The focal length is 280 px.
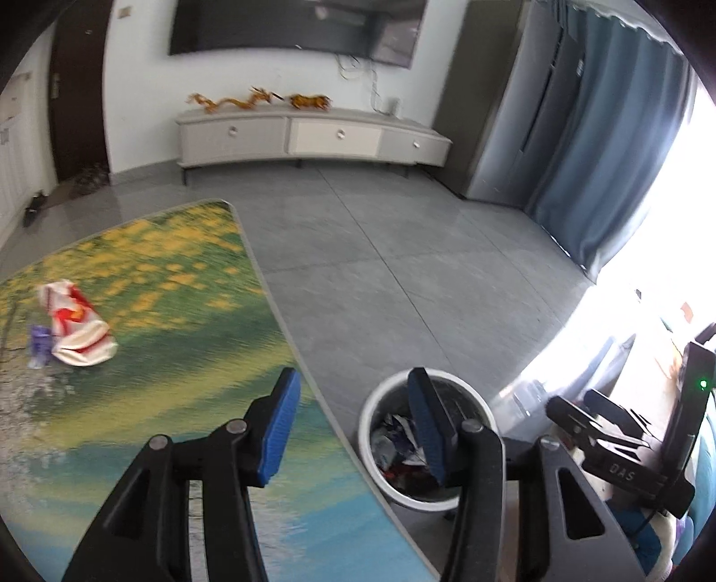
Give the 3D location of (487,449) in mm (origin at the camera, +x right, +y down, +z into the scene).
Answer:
(38, 42, 63)

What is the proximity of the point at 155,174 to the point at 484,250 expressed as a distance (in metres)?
2.115

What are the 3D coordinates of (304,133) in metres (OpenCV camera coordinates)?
(-0.288, -0.975, 1.357)

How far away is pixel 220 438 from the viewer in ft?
0.222

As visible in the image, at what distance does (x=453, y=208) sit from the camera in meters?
1.678

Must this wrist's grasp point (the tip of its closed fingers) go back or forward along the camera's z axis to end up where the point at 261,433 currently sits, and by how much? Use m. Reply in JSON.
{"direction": "back", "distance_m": 0.056}

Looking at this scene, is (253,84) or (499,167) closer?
(253,84)

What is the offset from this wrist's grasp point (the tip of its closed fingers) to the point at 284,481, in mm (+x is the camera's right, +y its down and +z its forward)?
(-45, 83, 17)

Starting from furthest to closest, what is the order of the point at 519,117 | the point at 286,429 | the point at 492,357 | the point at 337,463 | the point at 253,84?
1. the point at 519,117
2. the point at 253,84
3. the point at 492,357
4. the point at 337,463
5. the point at 286,429

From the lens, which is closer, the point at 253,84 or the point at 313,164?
the point at 253,84

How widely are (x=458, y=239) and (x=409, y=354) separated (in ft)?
2.780

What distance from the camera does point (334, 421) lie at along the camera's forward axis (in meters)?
0.184

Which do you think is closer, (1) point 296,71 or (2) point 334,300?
(2) point 334,300

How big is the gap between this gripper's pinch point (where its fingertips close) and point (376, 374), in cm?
63.9

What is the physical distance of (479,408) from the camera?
43.4cm

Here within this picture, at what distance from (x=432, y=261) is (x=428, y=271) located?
85 millimetres

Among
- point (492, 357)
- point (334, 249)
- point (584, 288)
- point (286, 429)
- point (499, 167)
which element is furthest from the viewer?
point (499, 167)

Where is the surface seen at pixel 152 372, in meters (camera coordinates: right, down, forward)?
(-0.164, 0.057, 0.174)

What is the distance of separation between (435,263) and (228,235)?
1.009 metres

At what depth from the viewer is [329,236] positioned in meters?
1.143

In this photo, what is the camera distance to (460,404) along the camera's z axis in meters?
0.465

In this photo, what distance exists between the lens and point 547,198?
1.825 meters

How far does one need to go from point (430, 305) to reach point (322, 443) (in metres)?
0.870

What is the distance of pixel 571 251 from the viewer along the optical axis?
1729 millimetres

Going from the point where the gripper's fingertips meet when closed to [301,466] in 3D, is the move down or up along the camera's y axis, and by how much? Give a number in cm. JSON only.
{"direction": "down", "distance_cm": 7.5}

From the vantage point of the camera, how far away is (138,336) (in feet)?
0.623

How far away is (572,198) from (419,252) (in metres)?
1.637
